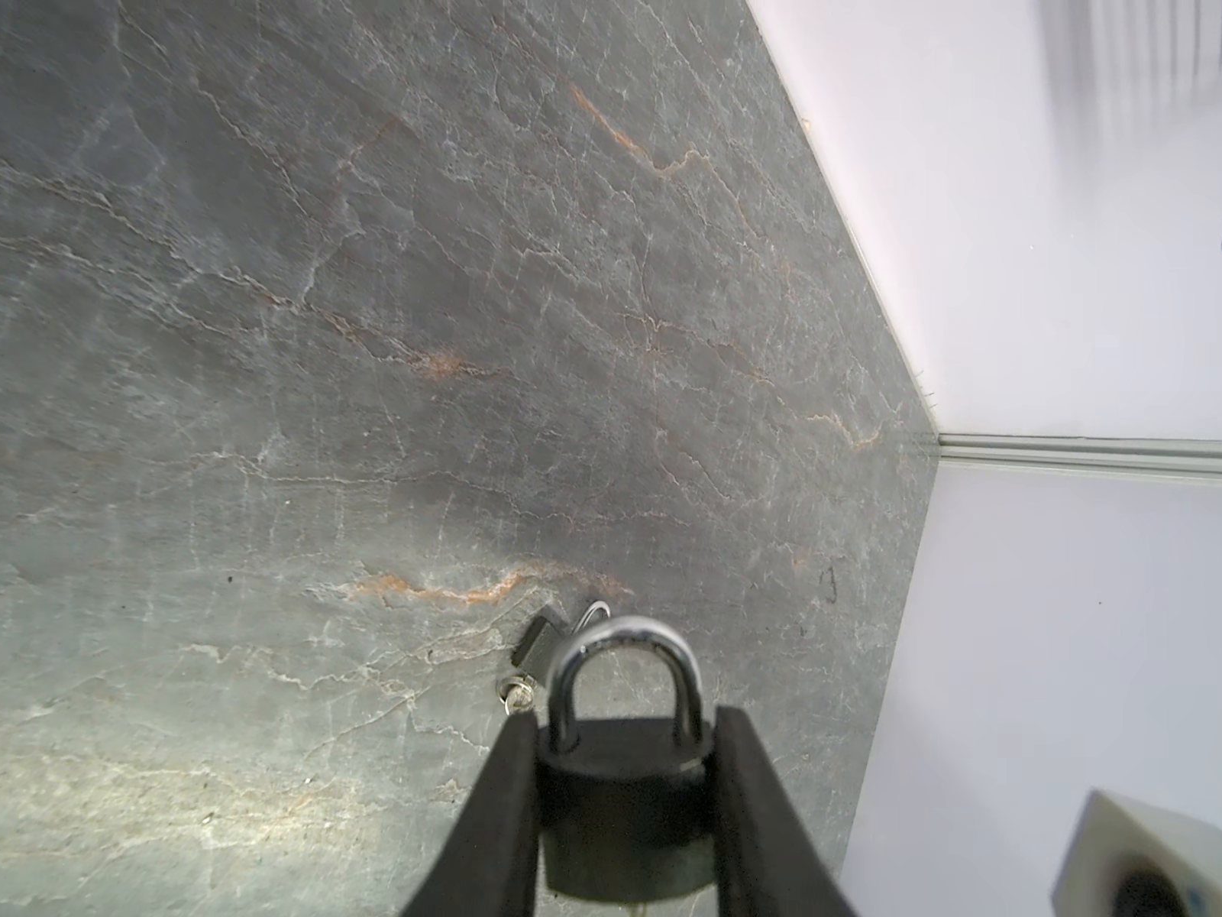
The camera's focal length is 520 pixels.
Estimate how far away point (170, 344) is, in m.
0.183
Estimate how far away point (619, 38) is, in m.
0.313
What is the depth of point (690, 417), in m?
0.375
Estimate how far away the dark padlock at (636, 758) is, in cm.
8.2
